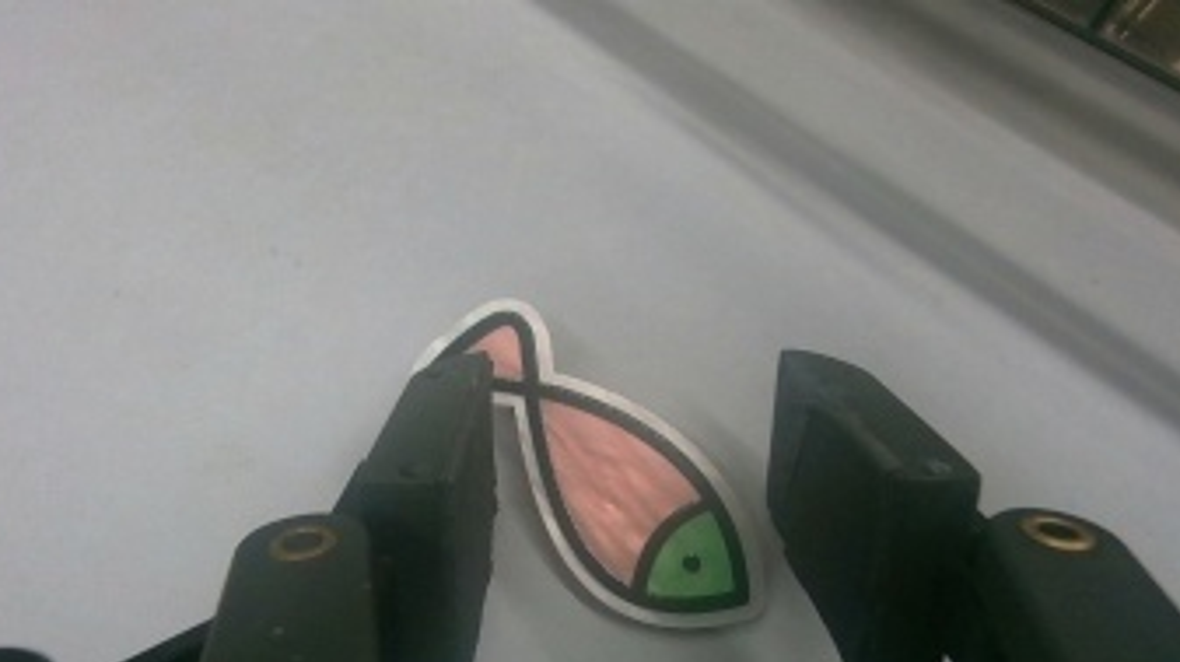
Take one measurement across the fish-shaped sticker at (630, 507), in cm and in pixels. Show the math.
Physical span ≈ 6.1 cm
Opposite edges: (480, 305), (718, 626)
Span in the image = √((718 - 480)² + (626 - 305)²) = 400 px
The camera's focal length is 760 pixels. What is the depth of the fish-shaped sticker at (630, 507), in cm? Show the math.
Depth = focal length · physical span / span in the image = 760 · 6.1 / 400 = 11.6 cm
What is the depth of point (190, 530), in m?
0.11
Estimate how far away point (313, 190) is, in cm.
13.3
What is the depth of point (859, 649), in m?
0.07
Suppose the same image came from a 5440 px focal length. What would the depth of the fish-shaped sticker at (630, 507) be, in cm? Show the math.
Depth = focal length · physical span / span in the image = 5440 · 6.1 / 400 = 83.0 cm
